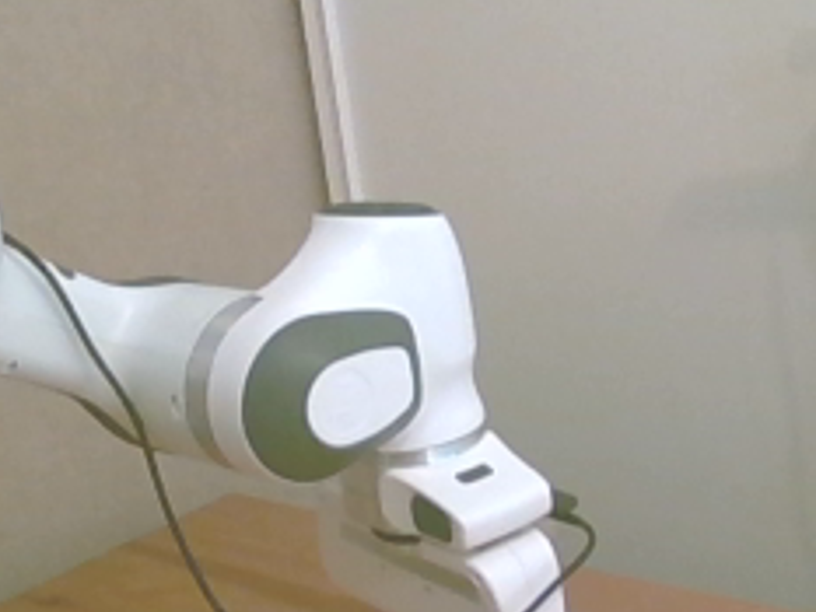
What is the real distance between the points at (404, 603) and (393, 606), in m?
0.014
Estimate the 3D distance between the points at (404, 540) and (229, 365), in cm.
16.7
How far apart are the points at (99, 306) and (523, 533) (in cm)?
25.6
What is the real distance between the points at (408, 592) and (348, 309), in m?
0.200
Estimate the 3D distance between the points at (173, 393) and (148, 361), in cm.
2.8
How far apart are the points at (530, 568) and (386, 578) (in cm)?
12.2
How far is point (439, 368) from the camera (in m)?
0.751
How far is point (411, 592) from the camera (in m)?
0.813
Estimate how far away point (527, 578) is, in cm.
74.0
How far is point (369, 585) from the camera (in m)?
0.852
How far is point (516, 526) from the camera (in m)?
0.741
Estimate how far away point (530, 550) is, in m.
0.746
